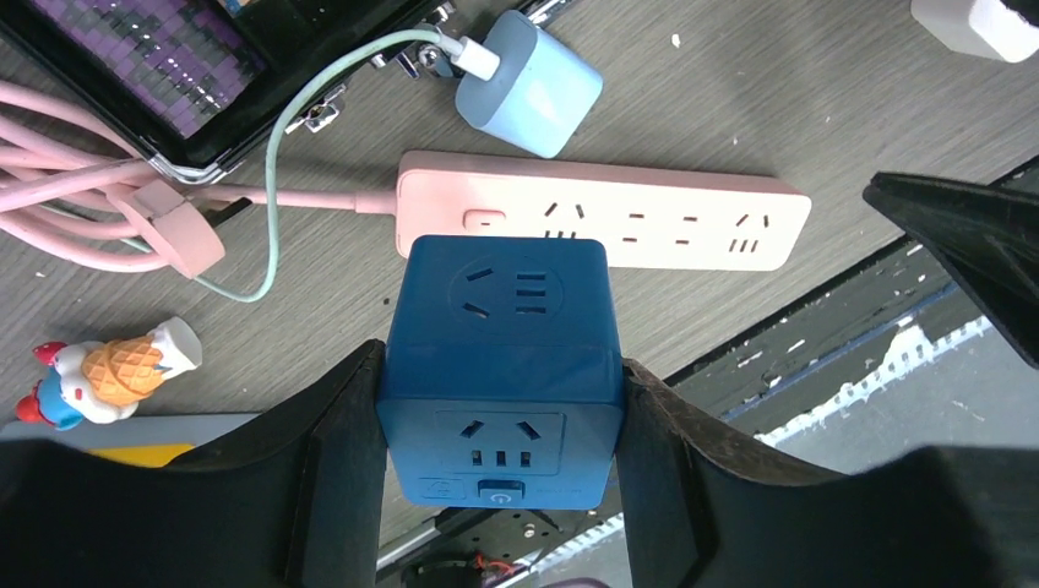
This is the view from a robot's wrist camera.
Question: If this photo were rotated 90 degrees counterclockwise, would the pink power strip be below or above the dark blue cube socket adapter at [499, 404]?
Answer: above

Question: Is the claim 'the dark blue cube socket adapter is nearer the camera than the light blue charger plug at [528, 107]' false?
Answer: no

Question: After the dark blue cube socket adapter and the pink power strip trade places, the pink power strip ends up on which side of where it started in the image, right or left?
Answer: left

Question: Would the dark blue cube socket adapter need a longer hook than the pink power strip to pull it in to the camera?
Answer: no

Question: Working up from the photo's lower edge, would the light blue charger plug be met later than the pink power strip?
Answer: yes

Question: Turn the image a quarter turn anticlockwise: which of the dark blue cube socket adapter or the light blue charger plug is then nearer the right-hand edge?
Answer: the dark blue cube socket adapter

